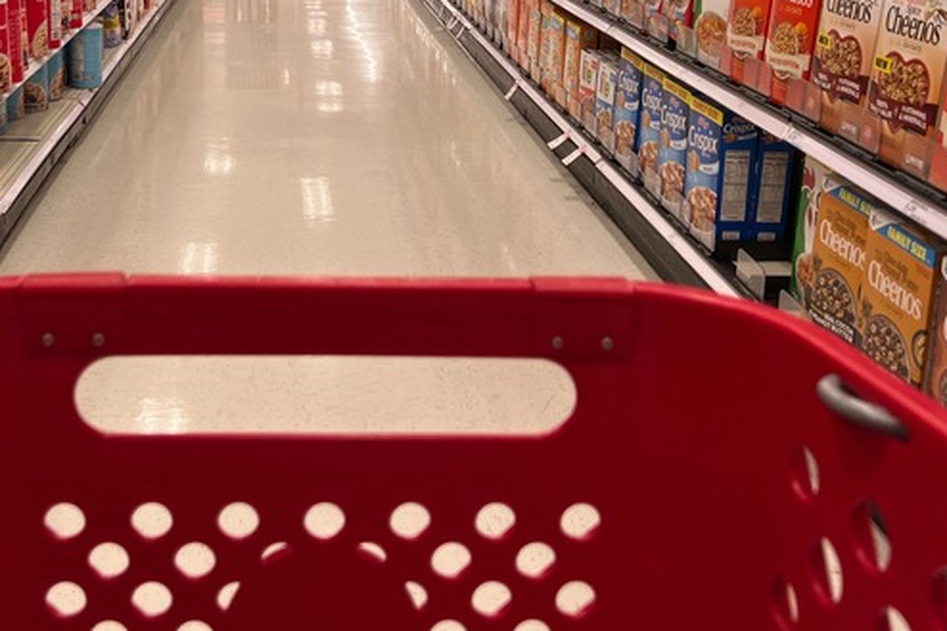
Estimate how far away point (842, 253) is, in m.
2.57
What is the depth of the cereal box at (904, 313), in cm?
232.2
